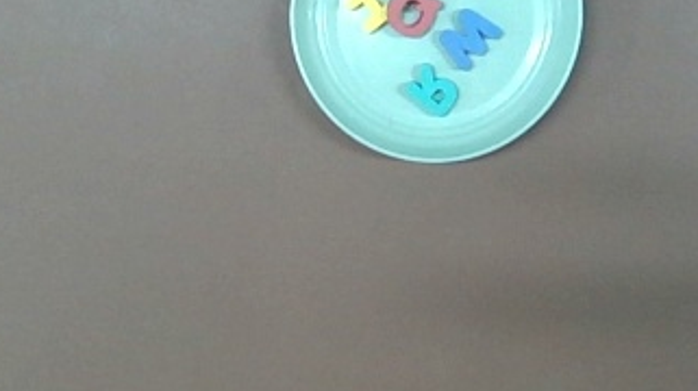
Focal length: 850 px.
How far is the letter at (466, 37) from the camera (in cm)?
59.8
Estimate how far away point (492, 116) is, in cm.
59.8
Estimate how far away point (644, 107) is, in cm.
60.4
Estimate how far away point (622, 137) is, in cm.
60.8
